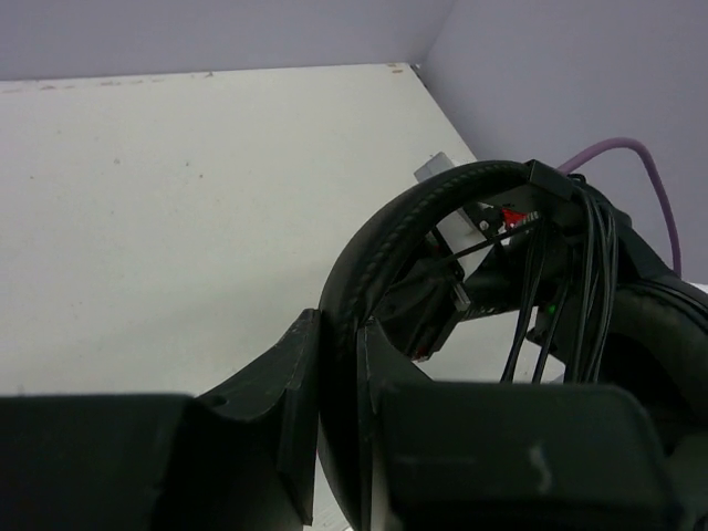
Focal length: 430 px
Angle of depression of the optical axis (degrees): 54°
